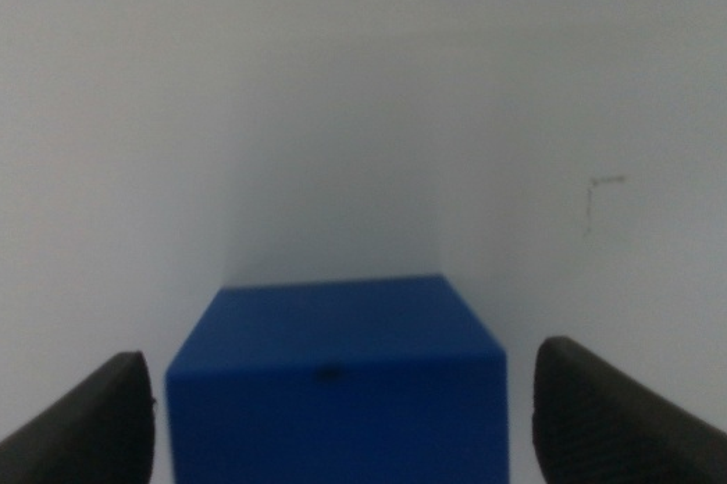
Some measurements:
where's the blue cube from the tool tip, lateral vertical and depth
Give it in meters. Answer: Left by 0.003m, up by 0.009m, back by 0.010m
